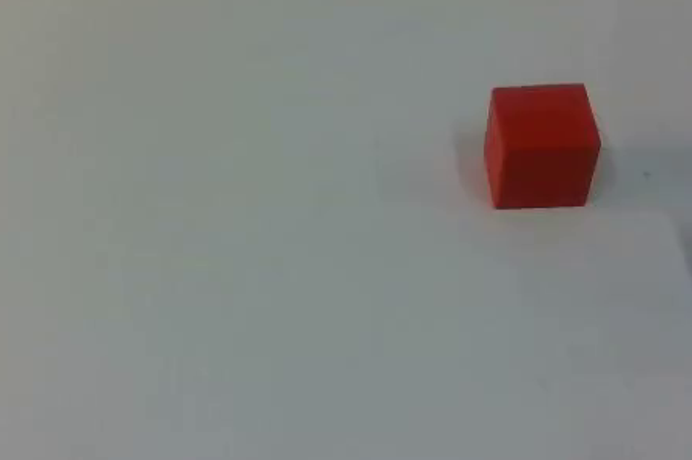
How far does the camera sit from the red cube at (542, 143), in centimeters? Around 50.0 centimeters.
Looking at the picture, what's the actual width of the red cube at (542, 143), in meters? 0.061 meters, roughly.
